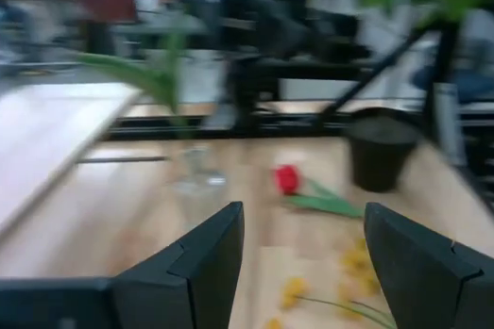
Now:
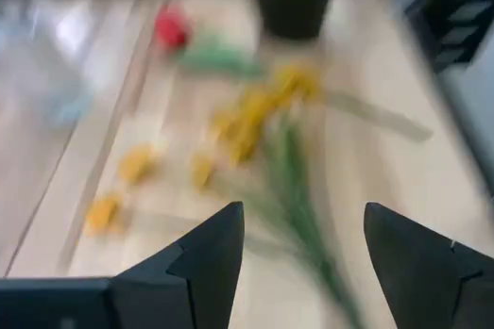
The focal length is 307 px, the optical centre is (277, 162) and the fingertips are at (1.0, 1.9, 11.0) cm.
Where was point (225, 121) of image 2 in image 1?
[353, 257]
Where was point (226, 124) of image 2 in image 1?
[355, 261]
